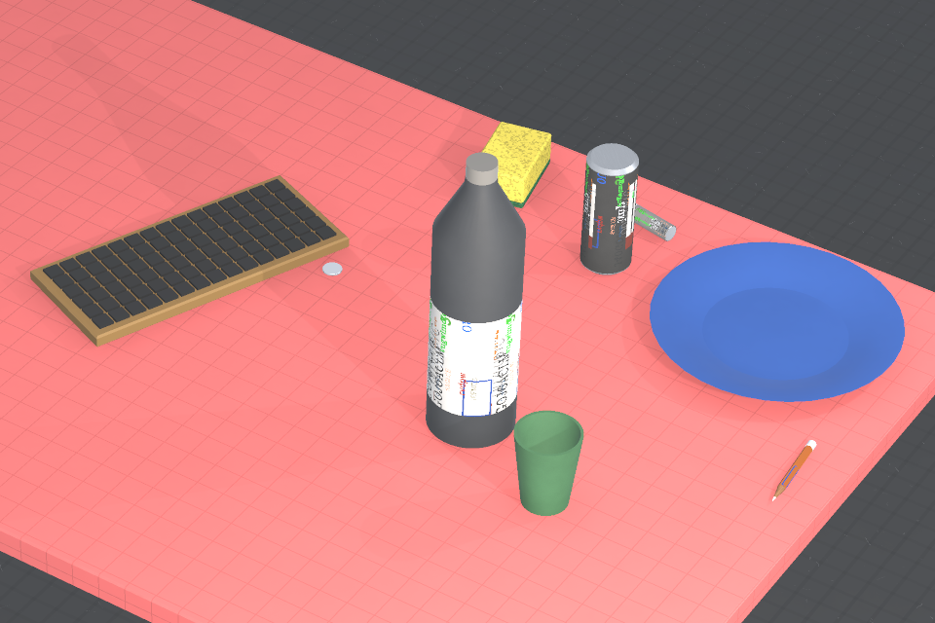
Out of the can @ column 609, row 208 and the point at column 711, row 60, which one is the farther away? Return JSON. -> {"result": "point at column 711, row 60"}
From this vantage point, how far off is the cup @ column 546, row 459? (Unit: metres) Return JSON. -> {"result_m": 3.57}
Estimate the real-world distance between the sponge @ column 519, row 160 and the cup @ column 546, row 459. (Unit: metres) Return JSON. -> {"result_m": 0.53}
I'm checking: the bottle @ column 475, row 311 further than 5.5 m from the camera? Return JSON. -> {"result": false}
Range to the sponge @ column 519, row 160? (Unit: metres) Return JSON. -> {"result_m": 4.00}
